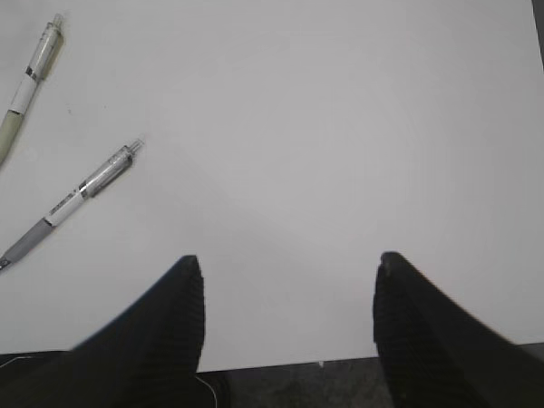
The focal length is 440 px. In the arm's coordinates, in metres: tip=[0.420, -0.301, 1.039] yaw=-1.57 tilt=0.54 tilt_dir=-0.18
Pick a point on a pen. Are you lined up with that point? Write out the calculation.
Pen: at (121, 159)
Going straight down, the gripper lands at: (250, 235)
Offset right in the image ~ -0.106 m
Offset up in the image ~ 0.065 m
Image right, in the arm's axes = (cos(yaw), sin(yaw)) = (cos(-1.57), sin(-1.57)) = (0.001, -1.000)
Image up, in the arm's axes = (-sin(yaw), cos(yaw)) = (1.000, 0.001)
Move = offset right * image right + offset up * image up = -0.106 * (0.001, -1.000) + 0.065 * (1.000, 0.001) = (0.065, 0.106) m
Target = tip + move = (0.420, -0.301) + (0.065, 0.106) = (0.485, -0.195) m
Distance to move = sqrt(0.065**2 + 0.106**2) = 0.124 m
Lined up (within 0.02 m)? 0.124 >= 0.02, so no
